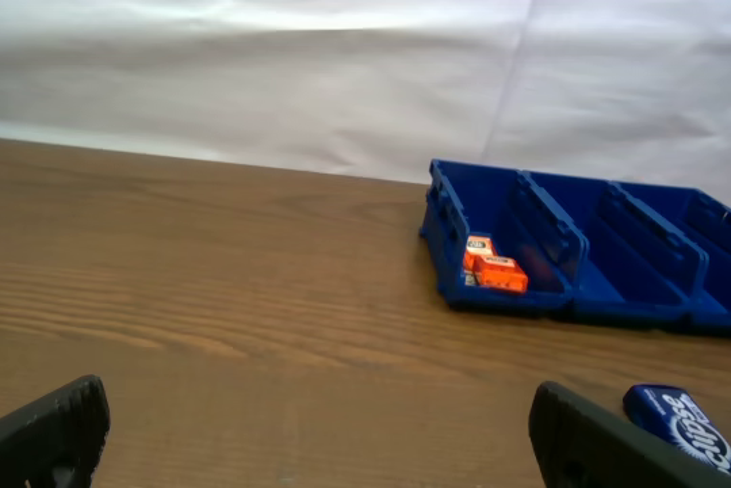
<question>How far is it from the fingertips to the blue candy at (685,423), in millimetres?</question>
<answer>307 millimeters</answer>
<question>Left of the end effector or right of it, where's the tray at (577,293)?</question>
<answer>right</answer>
<question>My fingers vs the orange candies at (492,265): how far apart, left to right, in millimetres?</question>
<answer>right: 140 millimeters</answer>
<question>What is the remaining forward travel for the fingers to reach the tray at (577,293), in millimetres?</question>
<answer>245 millimeters</answer>
<question>The orange candies at (492,265): how far in front of the fingers, along the direction the hand points, in millimetres?</question>
<answer>269 millimeters</answer>
